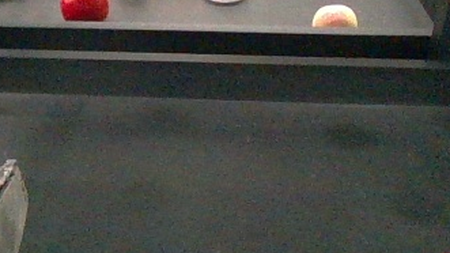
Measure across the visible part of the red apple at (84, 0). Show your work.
Actual span ~ 9.3 cm
Edges: (60, 0), (108, 0)
Span in pixels = 108 - 60 = 48 px
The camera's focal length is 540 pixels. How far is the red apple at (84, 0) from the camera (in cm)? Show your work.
Distance = focal length * actual span / span in pixels = 540 * 9.3 / 48 = 104.6 cm
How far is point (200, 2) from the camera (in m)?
1.175
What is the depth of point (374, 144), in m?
0.766
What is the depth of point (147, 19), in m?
1.112
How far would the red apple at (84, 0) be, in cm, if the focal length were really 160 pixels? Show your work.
Distance = focal length * actual span / span in pixels = 160 * 9.3 / 48 = 31.0 cm
